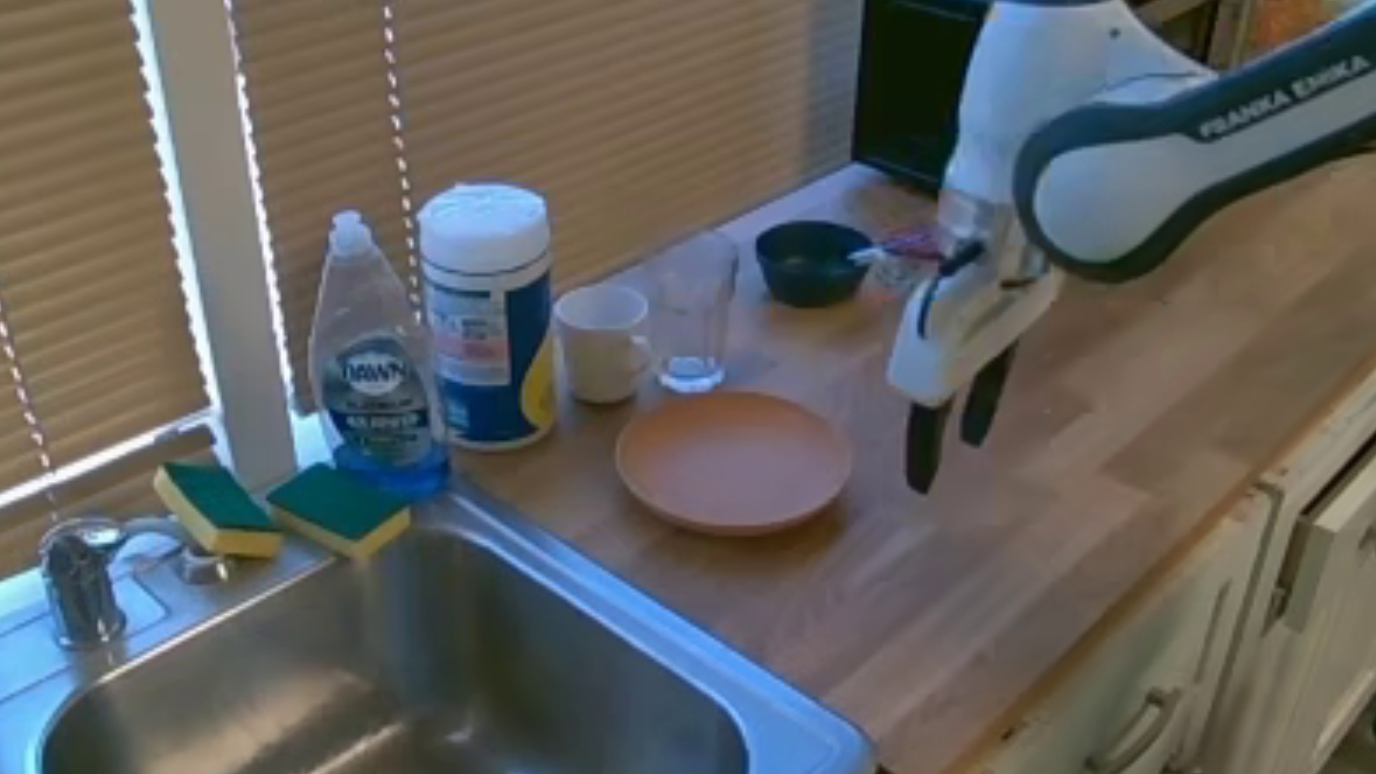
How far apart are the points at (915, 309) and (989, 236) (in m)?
0.07
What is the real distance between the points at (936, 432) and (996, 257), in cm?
13.1
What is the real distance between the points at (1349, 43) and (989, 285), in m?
0.28
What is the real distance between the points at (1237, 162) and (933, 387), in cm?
24.3
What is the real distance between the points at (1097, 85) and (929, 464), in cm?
28.2
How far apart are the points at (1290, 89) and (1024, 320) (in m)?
0.32
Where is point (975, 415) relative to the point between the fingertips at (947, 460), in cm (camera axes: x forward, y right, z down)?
1.8, 2.5, -3.3
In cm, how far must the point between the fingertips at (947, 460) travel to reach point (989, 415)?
4.8
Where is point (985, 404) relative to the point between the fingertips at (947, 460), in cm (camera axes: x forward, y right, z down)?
0.8, 3.1, -4.1
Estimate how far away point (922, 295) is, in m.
0.88
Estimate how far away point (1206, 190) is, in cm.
73.4
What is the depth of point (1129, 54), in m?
0.83
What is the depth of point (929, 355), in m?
0.89
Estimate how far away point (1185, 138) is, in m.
0.73
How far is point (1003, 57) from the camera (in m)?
0.85
